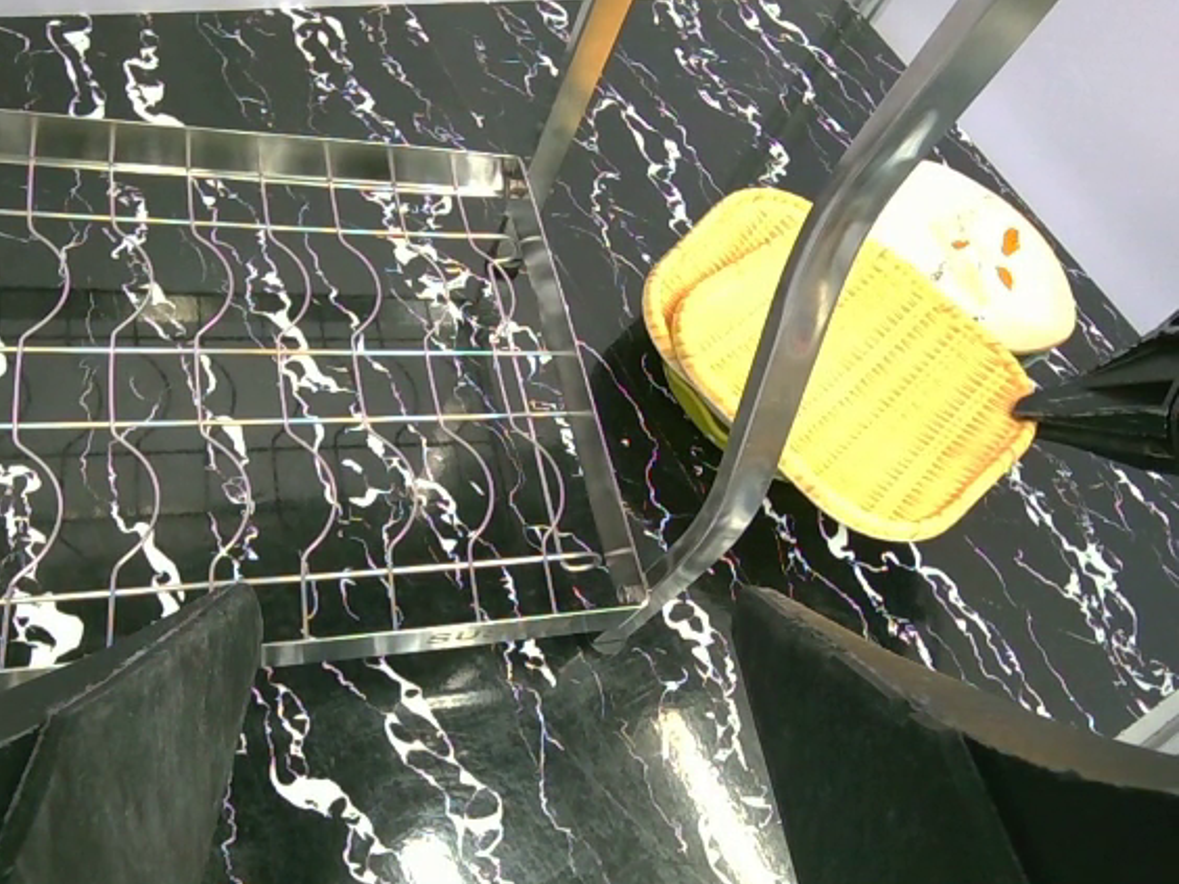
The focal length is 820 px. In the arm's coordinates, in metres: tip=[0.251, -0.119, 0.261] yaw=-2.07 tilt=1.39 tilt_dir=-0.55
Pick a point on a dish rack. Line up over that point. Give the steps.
Dish rack: at (159, 362)
Going straight down, the gripper lands at: (354, 818)
Gap right in the picture ~ -0.128 m
Gap up in the picture ~ 0.225 m
Picture right, in the arm's axes = (cos(yaw), sin(yaw)) = (cos(-2.07), sin(-2.07)) = (-0.479, -0.878)
Picture up, in the arm's axes = (-sin(yaw), cos(yaw)) = (0.878, -0.479)
Move = gap right * picture right + gap up * picture up = -0.128 * (-0.479, -0.878) + 0.225 * (0.878, -0.479) = (0.259, 0.005) m
New position = tip + move = (0.251, -0.119) + (0.259, 0.005) = (0.510, -0.114) m
Distance to move = sqrt(0.259**2 + 0.005**2) = 0.259 m
Lined up before moving (within 0.02 m)? 0.259 >= 0.02, so no
